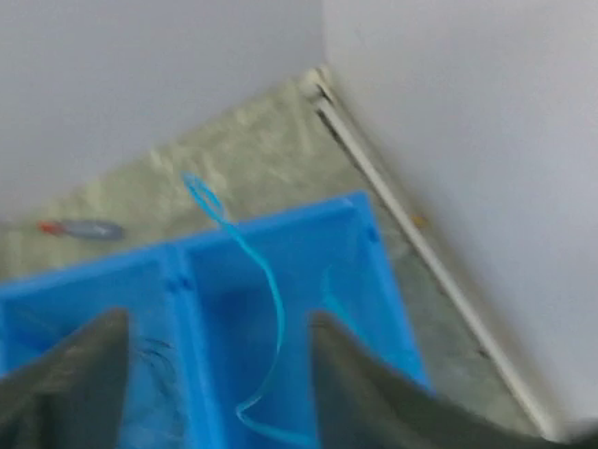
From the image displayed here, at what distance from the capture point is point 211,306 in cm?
50.5

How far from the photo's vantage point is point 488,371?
20.08 inches

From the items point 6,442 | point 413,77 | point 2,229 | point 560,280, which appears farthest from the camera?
point 2,229

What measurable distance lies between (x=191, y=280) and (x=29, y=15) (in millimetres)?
228

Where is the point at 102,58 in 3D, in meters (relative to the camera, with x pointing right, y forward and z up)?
(-0.165, 0.488, 0.139)

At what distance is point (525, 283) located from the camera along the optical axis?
47.2 centimetres

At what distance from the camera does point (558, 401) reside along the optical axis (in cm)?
51.4

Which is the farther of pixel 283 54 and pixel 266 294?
pixel 283 54

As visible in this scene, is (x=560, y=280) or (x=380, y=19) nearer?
(x=560, y=280)

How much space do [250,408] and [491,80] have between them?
0.32 m

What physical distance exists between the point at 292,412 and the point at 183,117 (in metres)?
0.31

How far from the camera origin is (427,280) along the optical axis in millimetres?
545

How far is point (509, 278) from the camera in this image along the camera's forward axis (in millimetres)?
492

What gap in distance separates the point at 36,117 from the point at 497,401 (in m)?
0.46

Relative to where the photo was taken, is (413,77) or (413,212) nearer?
(413,77)

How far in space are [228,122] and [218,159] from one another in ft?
0.14

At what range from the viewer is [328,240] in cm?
49.0

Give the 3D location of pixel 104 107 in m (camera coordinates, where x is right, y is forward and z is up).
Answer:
(-0.180, 0.537, 0.108)

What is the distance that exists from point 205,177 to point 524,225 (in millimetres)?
307

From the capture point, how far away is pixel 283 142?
0.61 m

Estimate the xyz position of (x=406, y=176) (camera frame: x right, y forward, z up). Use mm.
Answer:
(102, 590, 46)

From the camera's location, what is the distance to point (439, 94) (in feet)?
1.47

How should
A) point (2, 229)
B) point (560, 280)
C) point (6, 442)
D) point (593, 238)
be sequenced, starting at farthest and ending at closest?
point (2, 229)
point (560, 280)
point (593, 238)
point (6, 442)
